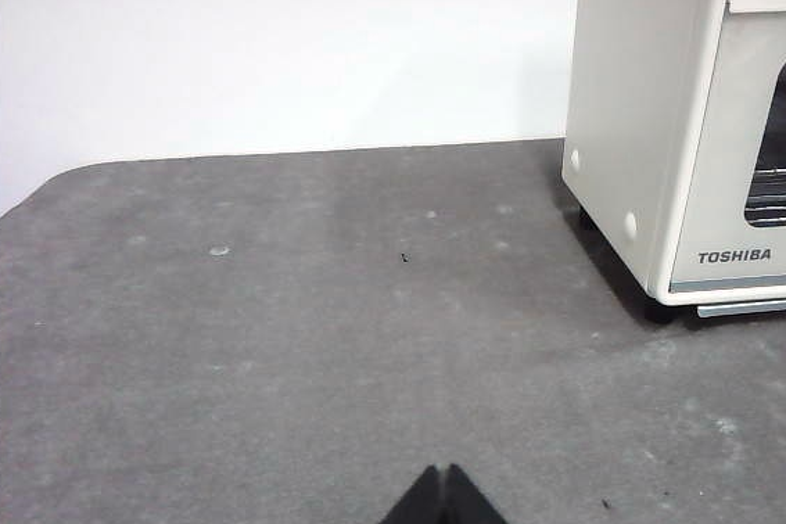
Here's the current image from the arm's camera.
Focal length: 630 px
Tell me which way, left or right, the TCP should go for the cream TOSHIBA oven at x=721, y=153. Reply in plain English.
Compared with the jaws, the cream TOSHIBA oven at x=721, y=153 is off to the right.
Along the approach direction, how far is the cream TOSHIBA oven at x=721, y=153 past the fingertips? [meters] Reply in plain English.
In the pointing direction, the distance still to close between the jaws and the cream TOSHIBA oven at x=721, y=153 is 0.218 m.
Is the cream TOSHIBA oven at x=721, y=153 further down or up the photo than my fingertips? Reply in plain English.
In the photo, the cream TOSHIBA oven at x=721, y=153 appears further up.
